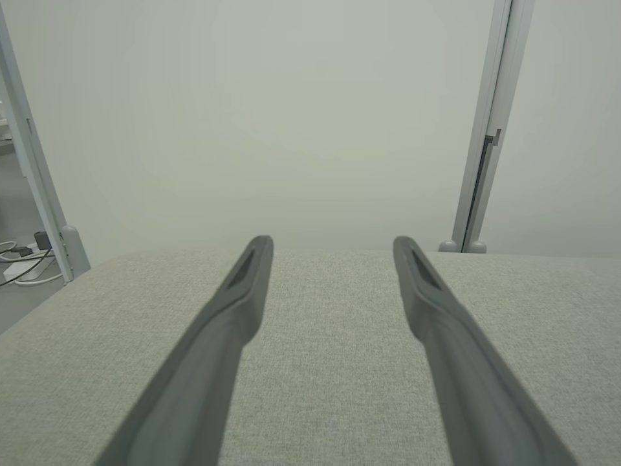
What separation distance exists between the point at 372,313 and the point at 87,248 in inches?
35.26

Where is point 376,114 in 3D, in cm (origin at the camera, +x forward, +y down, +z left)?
(63.6, -24.5, -13.6)

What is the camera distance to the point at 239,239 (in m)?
0.821

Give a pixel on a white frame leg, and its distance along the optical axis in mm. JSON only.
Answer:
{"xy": [26, 149], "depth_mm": 820}

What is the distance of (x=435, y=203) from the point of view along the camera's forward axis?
27.60 inches

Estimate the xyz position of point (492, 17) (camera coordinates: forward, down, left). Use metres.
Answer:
(0.528, -0.396, -0.331)

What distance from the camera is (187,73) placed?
662 mm

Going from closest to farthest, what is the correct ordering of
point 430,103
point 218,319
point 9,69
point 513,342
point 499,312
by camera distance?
point 218,319 → point 513,342 → point 499,312 → point 430,103 → point 9,69

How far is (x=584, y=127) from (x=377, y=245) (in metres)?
0.503

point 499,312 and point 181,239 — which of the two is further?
point 181,239

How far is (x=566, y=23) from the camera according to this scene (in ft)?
1.666

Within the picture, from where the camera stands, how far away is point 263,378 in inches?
10.48

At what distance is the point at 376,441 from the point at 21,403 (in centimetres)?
27.5

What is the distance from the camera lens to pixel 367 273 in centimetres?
40.3

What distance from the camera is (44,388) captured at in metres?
0.273

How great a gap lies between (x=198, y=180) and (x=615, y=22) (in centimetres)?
90.1

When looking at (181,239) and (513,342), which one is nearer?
(513,342)

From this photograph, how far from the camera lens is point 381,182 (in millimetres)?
698
